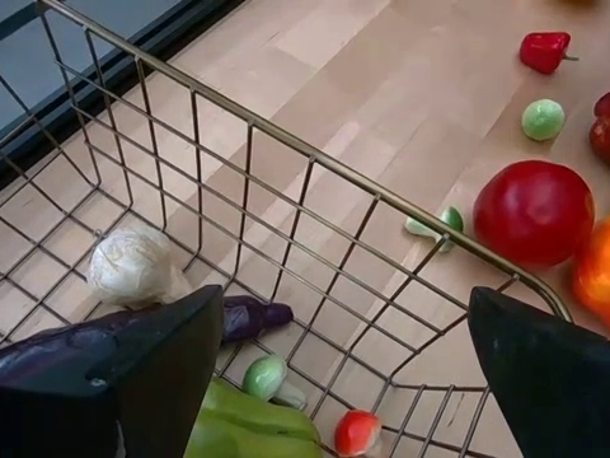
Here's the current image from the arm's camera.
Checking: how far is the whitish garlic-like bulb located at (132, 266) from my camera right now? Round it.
~22 cm
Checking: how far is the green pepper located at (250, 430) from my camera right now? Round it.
~19 cm
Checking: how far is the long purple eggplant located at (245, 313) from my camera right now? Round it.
~23 cm
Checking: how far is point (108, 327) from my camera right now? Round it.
~21 cm
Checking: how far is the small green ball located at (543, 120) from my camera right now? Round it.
~31 cm
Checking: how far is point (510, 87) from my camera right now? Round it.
~35 cm
